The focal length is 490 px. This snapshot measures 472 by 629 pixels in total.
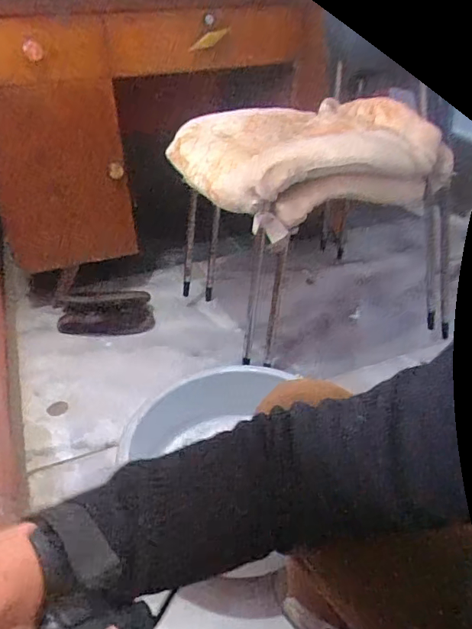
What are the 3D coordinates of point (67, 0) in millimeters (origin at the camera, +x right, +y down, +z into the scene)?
(-325, -606, 951)

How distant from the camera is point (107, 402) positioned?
1.073m

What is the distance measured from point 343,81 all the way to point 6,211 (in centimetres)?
92.9

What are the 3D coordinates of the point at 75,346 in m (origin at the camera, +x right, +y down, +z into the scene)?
(-0.400, 0.081, 1.232)

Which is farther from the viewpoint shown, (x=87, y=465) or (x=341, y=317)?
(x=341, y=317)

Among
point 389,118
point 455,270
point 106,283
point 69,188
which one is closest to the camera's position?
point 389,118

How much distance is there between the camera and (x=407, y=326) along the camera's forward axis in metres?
1.245

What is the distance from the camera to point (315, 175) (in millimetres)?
857

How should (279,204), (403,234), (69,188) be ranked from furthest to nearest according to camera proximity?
(403,234) → (69,188) → (279,204)

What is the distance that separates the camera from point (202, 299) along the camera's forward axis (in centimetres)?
137.9

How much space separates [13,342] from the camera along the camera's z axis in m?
1.214

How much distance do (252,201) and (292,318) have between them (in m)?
0.471

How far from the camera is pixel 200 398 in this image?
0.913m

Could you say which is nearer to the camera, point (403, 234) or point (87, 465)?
point (87, 465)

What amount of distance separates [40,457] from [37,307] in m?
0.521

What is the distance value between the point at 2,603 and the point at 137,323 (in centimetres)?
107.2

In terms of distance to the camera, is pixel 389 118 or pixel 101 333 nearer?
pixel 389 118

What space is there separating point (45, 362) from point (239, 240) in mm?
639

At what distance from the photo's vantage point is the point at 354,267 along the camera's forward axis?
5.021 feet

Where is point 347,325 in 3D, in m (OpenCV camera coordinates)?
(0.294, 0.029, 1.295)

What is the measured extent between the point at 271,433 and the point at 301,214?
23.89 inches

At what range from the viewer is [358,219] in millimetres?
1536

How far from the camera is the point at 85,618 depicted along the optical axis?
25.6cm
